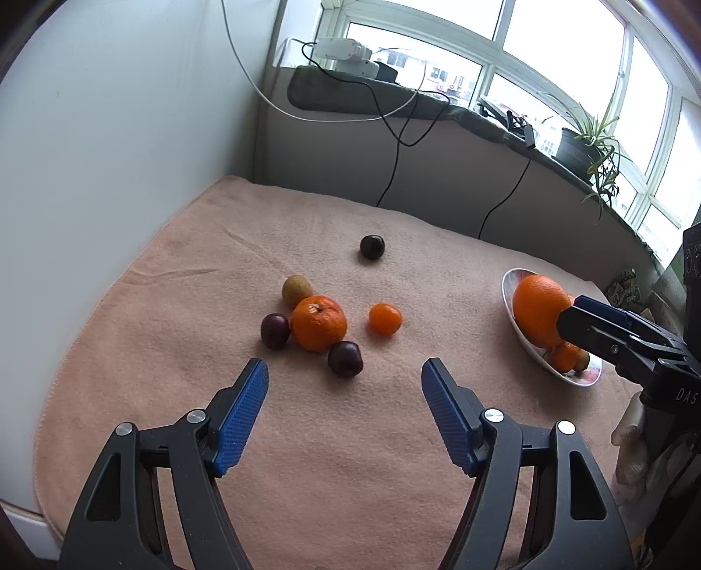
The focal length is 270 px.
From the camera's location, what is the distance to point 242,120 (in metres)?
0.356

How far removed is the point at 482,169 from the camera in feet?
1.460

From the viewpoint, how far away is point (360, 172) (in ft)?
1.557

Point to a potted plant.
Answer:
[583, 145]

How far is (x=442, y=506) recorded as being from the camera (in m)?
0.121

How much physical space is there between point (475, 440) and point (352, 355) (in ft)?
0.384

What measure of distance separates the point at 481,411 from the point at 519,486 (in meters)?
0.148

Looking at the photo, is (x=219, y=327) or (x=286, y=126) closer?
(x=219, y=327)

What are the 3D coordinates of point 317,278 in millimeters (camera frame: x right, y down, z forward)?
(-26, -13, 249)

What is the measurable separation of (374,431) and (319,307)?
0.091 m

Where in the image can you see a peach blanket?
[307, 439]

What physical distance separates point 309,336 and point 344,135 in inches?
15.82

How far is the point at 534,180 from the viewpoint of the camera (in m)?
0.443

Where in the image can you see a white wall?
(110, 132)

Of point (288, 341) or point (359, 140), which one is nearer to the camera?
point (288, 341)

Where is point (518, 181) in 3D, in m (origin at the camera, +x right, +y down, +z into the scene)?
(0.367, -0.233, 0.450)

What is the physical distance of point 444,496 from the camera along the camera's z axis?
4.95 inches

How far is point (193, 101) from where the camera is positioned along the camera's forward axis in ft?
0.678

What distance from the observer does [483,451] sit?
0.199ft

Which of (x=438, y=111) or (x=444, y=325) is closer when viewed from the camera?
(x=444, y=325)
